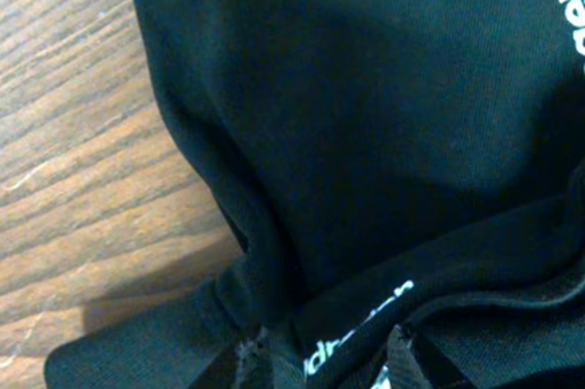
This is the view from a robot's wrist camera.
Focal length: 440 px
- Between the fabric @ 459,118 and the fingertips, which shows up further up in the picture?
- The fabric @ 459,118
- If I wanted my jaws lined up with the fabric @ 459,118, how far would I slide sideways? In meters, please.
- Right by 0.038 meters
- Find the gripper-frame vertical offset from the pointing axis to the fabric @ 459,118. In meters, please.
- Up by 0.036 meters
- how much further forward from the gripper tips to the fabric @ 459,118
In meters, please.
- 0.051 meters
